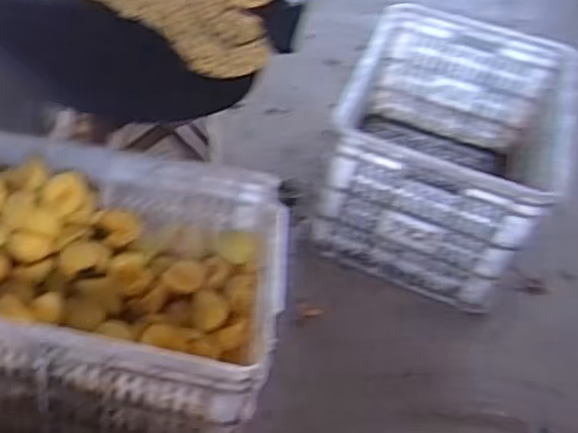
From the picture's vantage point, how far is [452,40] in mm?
1623

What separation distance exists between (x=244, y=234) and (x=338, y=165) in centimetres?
26.1

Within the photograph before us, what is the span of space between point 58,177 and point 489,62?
1.033 meters

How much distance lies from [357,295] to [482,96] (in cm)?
62.4

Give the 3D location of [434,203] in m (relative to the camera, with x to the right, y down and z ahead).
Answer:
(0.239, -0.022, 1.272)

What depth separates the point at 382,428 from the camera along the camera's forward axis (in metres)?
1.271

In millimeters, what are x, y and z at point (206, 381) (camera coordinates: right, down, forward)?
(-96, 191, 804)

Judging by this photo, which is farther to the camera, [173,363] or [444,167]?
[444,167]

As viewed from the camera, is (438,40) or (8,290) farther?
(438,40)

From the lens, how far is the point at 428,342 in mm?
1207

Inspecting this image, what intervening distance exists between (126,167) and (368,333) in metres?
0.551

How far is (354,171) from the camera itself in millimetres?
1251

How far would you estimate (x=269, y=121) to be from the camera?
169.3 centimetres

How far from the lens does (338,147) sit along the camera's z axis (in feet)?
4.075

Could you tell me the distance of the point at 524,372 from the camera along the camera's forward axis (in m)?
1.533

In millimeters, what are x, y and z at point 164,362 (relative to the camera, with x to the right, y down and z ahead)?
(-145, 170, 805)

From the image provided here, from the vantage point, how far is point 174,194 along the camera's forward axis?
3.470 ft

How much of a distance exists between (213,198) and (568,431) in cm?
69.2

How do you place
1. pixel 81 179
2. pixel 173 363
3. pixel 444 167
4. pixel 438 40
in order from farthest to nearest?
pixel 438 40 → pixel 444 167 → pixel 81 179 → pixel 173 363

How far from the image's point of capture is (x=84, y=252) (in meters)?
0.969

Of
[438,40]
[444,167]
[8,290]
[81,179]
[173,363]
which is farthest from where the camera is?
[438,40]

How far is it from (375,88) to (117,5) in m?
0.831

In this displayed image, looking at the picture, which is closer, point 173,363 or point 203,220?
point 173,363
